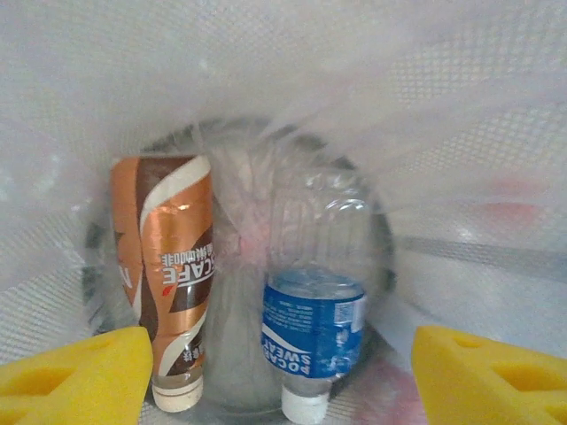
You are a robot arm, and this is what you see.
(1) Numbering the items starting from the image's left edge, which gets number 1, the white cap at pixel (304, 411) or the bottle at pixel (162, 194)? Format: JSON
Solution: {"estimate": "the bottle"}
(2) Pulling the bottle at pixel (162, 194) to centre it in the picture: is the leading edge its right or left side? Format: JSON
Solution: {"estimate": "right"}
